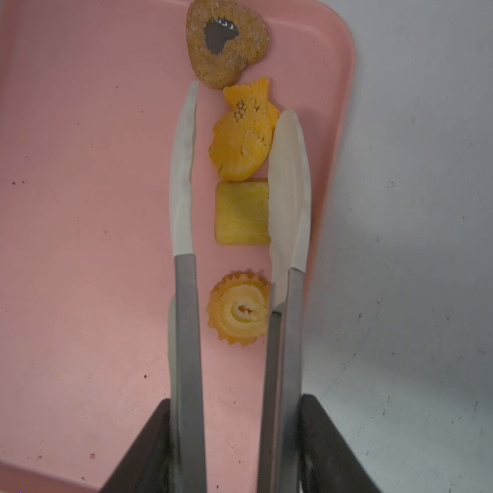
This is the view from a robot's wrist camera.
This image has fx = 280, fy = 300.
The alignment correction needed for the yellow square in the gripper frame is 9 millimetres right and 37 millimetres up.
You point straight at the ridged orange fish after moving 9 millimetres right and 74 millimetres up.
In the end effector's own frame, reaching the sugary brown heart takes a move of 7 millimetres right, 113 millimetres up and 140 millimetres forward.
Of the smooth pink tray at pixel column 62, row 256 and the frilled swirl, the one closer to the gripper's fingertips is the frilled swirl.
Along the gripper's pointing direction, the yellow square lies ahead of the fingertips by 92 millimetres.
